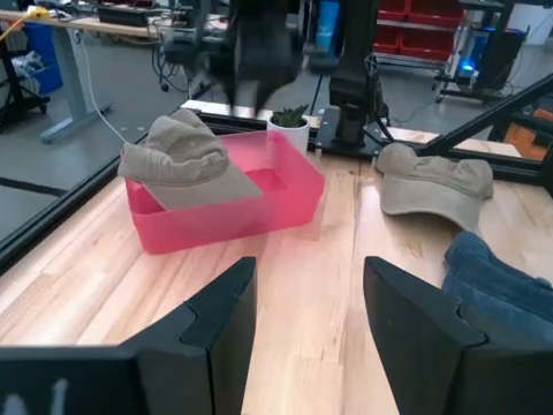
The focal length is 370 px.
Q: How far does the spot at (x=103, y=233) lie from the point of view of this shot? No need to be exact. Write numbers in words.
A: forty-nine centimetres
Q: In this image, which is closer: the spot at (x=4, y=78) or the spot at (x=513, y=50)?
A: the spot at (x=4, y=78)
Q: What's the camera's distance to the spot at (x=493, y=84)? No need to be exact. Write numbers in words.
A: three hundred sixty-two centimetres
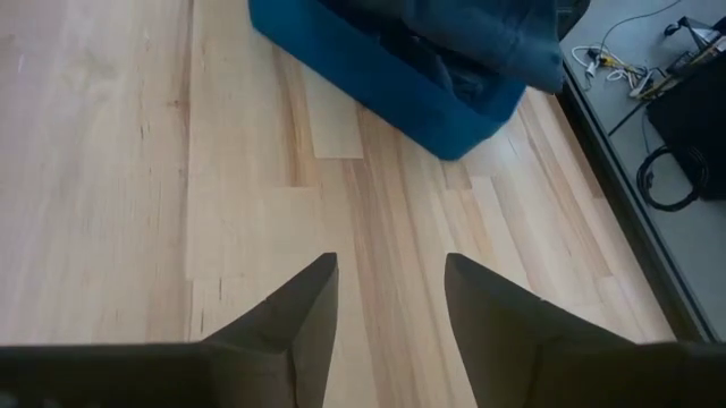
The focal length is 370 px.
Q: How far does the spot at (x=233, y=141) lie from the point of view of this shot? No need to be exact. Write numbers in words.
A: twenty-eight centimetres
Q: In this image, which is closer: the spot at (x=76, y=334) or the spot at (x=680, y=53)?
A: the spot at (x=76, y=334)
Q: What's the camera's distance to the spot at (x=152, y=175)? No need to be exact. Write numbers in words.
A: twenty-five centimetres
